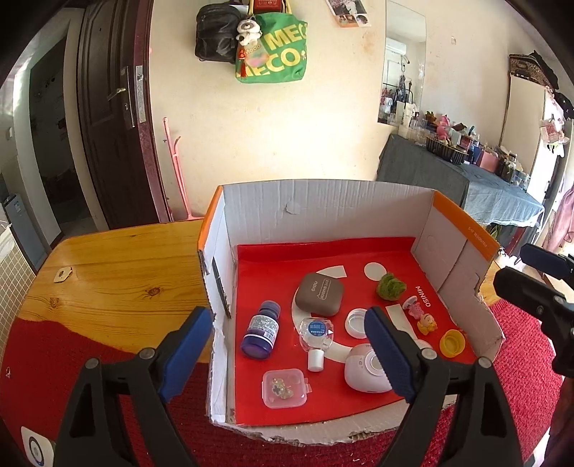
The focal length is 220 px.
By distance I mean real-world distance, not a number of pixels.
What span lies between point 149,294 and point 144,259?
0.260ft

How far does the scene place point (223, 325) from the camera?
197mm

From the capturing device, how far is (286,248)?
279 mm

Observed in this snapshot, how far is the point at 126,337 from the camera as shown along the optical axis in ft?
0.637

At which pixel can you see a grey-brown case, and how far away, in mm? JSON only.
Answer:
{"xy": [319, 293], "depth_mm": 231}

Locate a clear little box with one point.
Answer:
[285, 388]

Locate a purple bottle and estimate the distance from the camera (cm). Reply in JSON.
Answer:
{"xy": [261, 335], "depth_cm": 18.0}

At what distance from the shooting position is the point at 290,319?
0.740 feet

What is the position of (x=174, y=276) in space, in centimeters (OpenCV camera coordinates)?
(-15.7, 3.7, 27.5)

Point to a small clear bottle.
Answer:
(315, 336)

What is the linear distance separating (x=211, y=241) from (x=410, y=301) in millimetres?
220

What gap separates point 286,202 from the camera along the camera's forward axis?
25.0 cm

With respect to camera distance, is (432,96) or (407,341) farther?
(432,96)

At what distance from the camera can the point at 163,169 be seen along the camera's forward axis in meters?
1.087

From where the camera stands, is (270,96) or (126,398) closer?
(126,398)

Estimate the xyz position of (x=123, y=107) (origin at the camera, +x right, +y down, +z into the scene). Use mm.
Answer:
(-627, -542, 529)

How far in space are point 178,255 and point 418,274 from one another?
1.171 ft

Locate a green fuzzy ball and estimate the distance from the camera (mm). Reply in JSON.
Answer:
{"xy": [391, 286], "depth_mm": 234}

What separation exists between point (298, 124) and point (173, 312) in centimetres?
112.8

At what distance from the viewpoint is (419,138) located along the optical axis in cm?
97.7

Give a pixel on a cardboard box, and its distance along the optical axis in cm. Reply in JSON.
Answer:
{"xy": [323, 211], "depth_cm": 26.4}

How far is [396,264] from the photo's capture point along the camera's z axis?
29.1 centimetres
